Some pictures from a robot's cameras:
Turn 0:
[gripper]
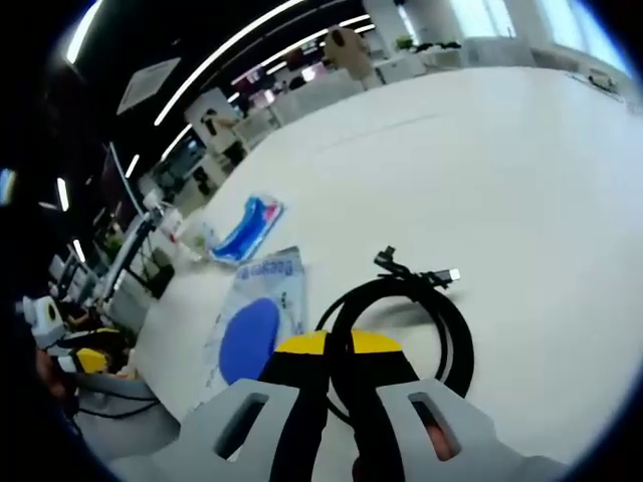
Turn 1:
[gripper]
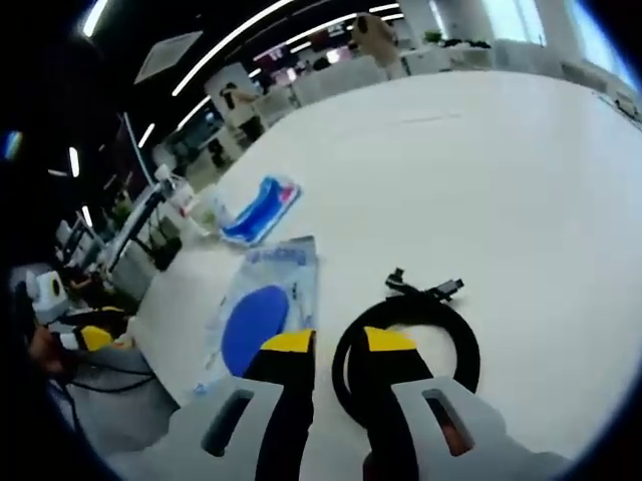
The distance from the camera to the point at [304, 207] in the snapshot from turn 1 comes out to 30 centimetres.
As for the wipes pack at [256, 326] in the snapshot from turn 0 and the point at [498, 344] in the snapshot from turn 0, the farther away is the wipes pack at [256, 326] in the snapshot from turn 0.
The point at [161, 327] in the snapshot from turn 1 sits 26 centimetres from the camera.
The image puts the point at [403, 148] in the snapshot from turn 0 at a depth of 31 centimetres.
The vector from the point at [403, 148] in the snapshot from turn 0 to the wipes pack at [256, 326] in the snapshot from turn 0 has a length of 32 centimetres.
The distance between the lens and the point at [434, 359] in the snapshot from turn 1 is 12 centimetres.
